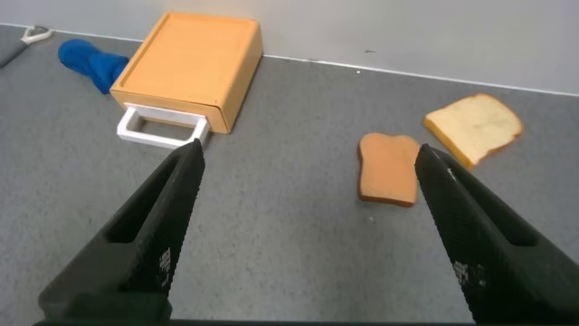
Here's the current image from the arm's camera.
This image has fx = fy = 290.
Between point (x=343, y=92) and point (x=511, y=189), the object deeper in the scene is point (x=343, y=92).
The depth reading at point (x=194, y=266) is 0.407m.
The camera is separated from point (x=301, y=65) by 0.582m.
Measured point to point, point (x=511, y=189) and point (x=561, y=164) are 0.099m apart.
